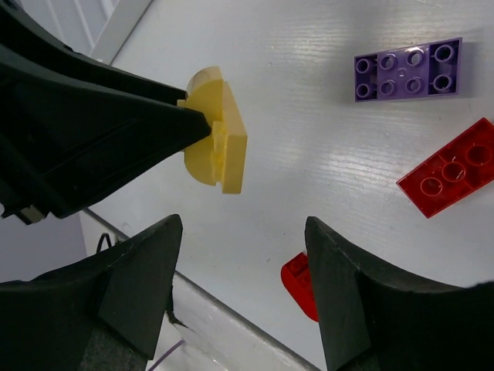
Q: If you packed items into a bag while scanning the picture left to right, would the red lego located at [460, 168] go in after the yellow lego located at [213, 160]?
A: yes
Q: Looking from the bottom of the picture upward, is the yellow lego located at [213, 160] seen later than the purple lego located at [424, 69]?
A: no
Q: If the yellow lego located at [213, 160] were nudged slightly to the left in the image, would the gap between it and the red lego located at [460, 168] in the photo shrink?
A: no
